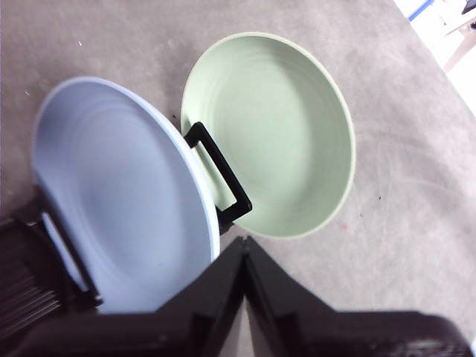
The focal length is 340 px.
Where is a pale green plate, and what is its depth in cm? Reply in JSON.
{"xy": [271, 134], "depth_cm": 33.3}
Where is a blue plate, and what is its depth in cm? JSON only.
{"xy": [120, 200], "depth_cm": 27.8}
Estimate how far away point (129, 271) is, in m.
0.288
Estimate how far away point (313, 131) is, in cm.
29.7
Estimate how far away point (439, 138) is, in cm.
63.3
